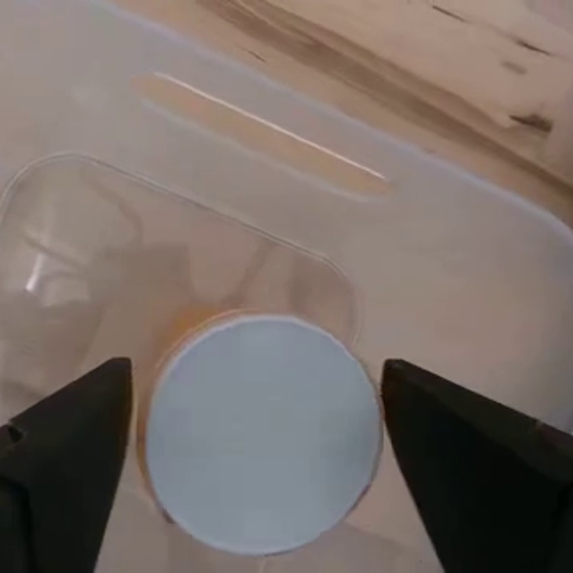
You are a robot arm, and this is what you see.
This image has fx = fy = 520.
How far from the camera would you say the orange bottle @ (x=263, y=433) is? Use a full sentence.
The image puts the orange bottle @ (x=263, y=433) at a depth of 9.3 cm.
